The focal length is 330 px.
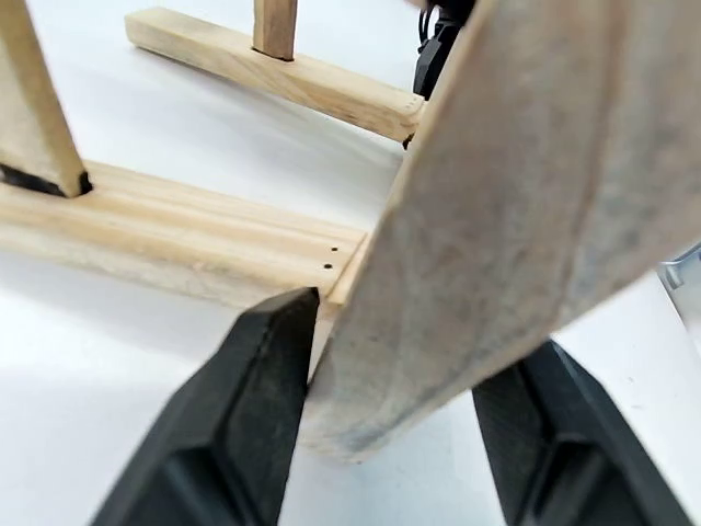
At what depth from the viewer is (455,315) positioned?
0.062 meters

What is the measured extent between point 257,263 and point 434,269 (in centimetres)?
6.9

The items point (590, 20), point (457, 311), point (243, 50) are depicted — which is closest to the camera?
point (590, 20)

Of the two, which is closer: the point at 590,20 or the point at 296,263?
the point at 590,20

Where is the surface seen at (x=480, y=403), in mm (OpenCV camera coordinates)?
(24, 26, 70)

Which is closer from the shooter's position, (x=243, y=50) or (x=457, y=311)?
(x=457, y=311)

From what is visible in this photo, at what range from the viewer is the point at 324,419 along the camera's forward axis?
0.089 meters

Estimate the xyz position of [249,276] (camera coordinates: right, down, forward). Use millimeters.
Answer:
(-38, -1, 106)

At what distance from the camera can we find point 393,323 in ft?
0.212

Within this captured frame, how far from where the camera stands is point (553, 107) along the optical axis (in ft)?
0.143

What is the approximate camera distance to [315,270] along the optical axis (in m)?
0.108

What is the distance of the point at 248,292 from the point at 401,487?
80mm

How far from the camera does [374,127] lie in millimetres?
229

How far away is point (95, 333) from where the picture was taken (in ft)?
0.368

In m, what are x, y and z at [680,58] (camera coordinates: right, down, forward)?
(0.038, -0.027, 0.039)

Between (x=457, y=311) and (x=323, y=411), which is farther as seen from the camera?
(x=323, y=411)

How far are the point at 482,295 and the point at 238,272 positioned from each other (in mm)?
78

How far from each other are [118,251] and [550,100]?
0.123m

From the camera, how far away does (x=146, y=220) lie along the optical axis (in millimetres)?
113

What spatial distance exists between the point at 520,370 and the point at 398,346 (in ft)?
0.076

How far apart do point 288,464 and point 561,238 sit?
0.223ft

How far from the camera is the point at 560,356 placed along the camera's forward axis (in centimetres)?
6.3

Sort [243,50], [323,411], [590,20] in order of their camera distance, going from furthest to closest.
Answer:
[243,50], [323,411], [590,20]
